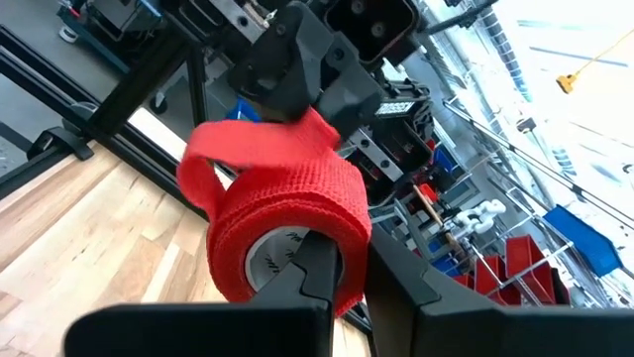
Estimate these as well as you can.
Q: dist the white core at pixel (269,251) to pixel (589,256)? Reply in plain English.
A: Measured in 3D, the distance from the white core at pixel (269,251) to pixel (589,256) is 326.7 centimeters.
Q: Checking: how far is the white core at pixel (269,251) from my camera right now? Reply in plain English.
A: From the viewpoint of this photo, the white core at pixel (269,251) is 9.7 centimeters away.
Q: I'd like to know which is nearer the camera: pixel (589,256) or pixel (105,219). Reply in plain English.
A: Of pixel (105,219) and pixel (589,256), the one nearer the lens is pixel (105,219).
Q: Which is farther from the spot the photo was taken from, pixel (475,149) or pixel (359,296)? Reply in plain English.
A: Of pixel (475,149) and pixel (359,296), the one with the larger depth is pixel (475,149).
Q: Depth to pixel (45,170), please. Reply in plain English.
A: From the lens, pixel (45,170) is about 40.8 centimeters away.
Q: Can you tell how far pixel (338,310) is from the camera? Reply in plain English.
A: The range from the camera to pixel (338,310) is 9.7 centimeters.
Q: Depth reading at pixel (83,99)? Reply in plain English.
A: From the lens, pixel (83,99) is about 51.6 centimeters away.
